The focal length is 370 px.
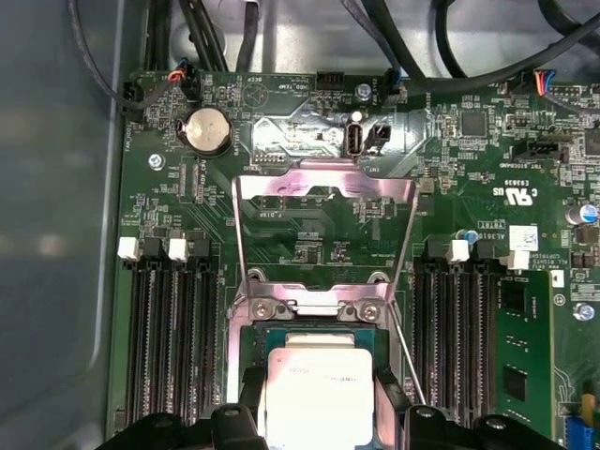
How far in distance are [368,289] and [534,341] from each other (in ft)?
0.214

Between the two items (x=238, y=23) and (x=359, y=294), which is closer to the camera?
(x=359, y=294)

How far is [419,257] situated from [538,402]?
0.226ft

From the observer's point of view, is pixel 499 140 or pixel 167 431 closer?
pixel 167 431

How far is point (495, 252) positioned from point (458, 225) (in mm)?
21

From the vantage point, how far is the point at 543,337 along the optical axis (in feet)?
0.443

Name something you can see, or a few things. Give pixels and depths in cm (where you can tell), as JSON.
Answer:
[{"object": "thin silvery metal-frame cpu cover", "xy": [273, 186]}, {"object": "green motherboard", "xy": [470, 169], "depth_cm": 17.1}]

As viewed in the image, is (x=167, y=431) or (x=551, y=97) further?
(x=551, y=97)

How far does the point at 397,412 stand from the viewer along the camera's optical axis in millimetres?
113

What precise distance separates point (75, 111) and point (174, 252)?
65 millimetres

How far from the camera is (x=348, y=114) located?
0.173m

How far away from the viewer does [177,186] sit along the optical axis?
0.170 m

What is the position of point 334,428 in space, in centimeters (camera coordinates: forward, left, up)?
(14.8, -1.4, -8.0)

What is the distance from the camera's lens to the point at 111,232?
16.4 centimetres

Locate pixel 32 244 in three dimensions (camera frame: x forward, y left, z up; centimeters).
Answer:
(11.8, 8.5, -0.5)

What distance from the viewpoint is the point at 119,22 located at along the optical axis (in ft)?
0.551

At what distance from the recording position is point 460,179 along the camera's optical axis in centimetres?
17.0

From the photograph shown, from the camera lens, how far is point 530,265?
16.7cm
